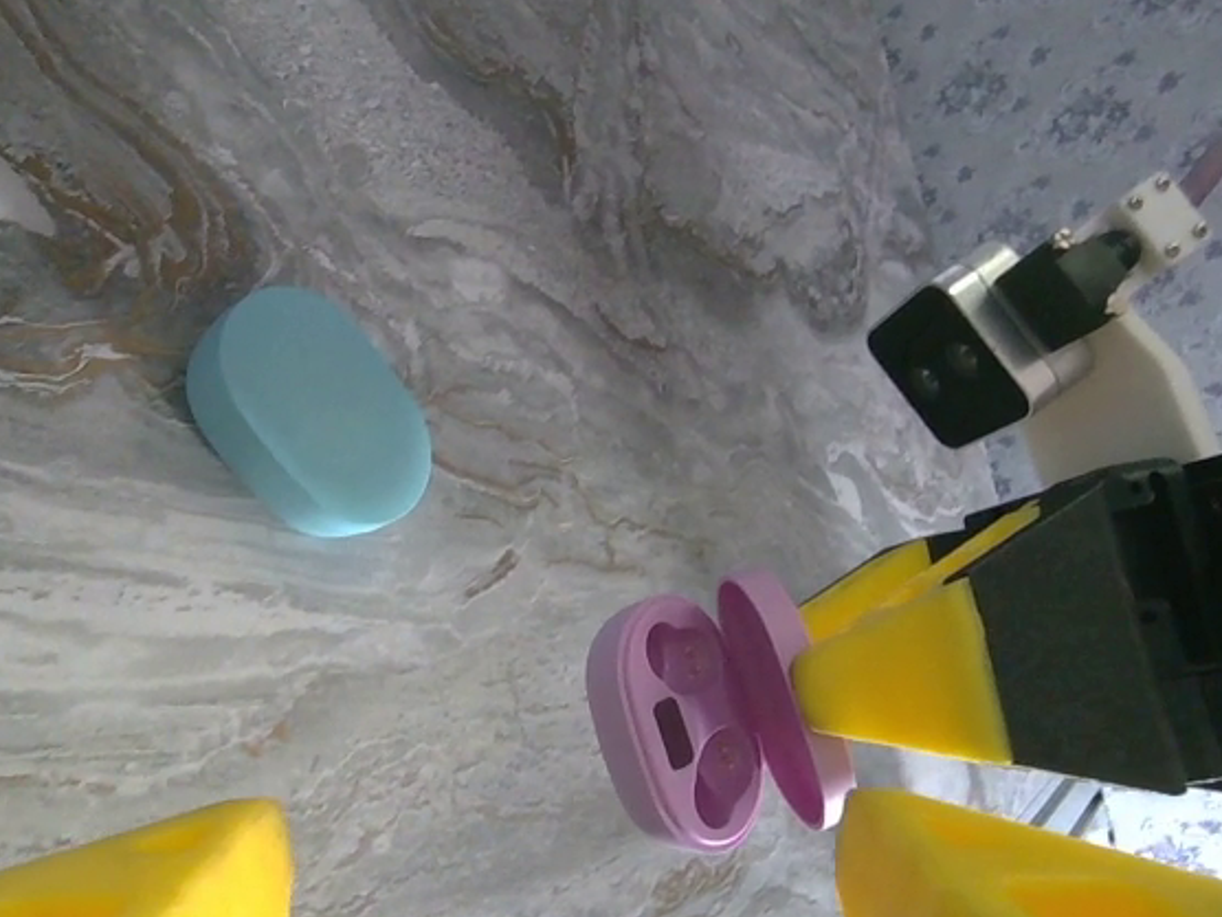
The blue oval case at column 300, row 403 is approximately 5.7 cm in width.
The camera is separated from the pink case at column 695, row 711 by 19.5 cm.
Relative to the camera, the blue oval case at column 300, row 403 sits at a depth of 18.6 cm.
